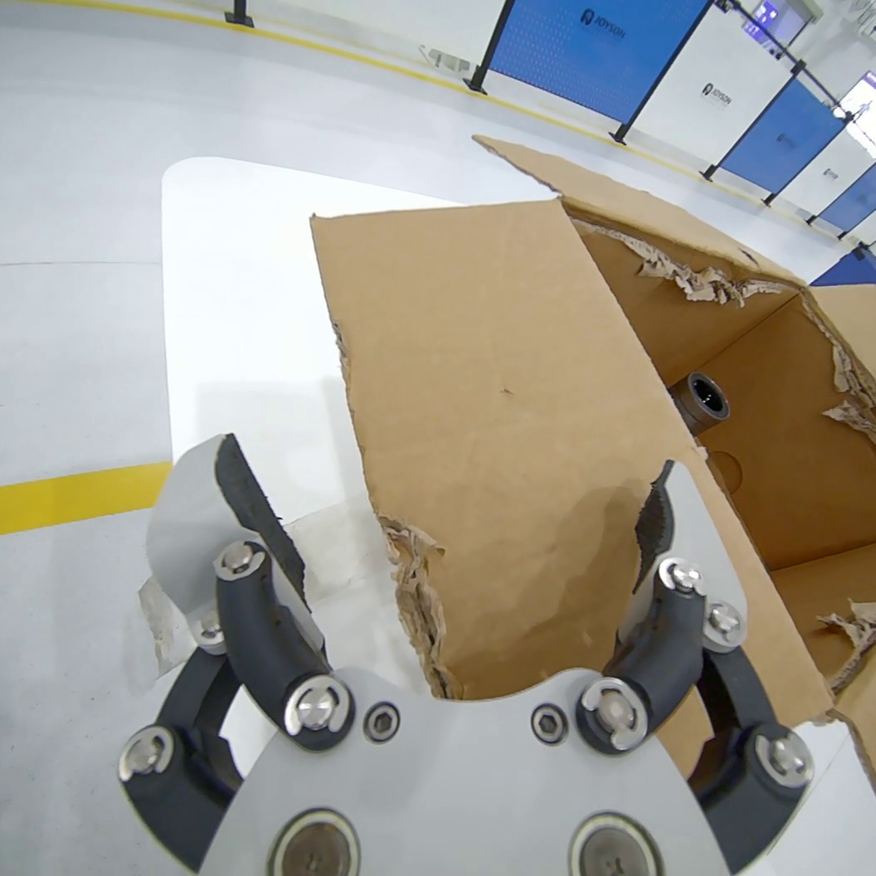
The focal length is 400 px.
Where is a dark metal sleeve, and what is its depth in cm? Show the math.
Location: (702, 400)
Edges: (687, 377), (714, 425)
Apparent size = sqrt((714 - 687)**2 + (425 - 377)**2) = 55 px
Real size ~ 4.8 cm
Distance from the camera = focal length * real size / apparent size = 400 * 4.8 / 55 = 34.9 cm
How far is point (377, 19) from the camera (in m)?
2.099
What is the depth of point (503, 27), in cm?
230.1
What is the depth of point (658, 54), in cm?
268.2
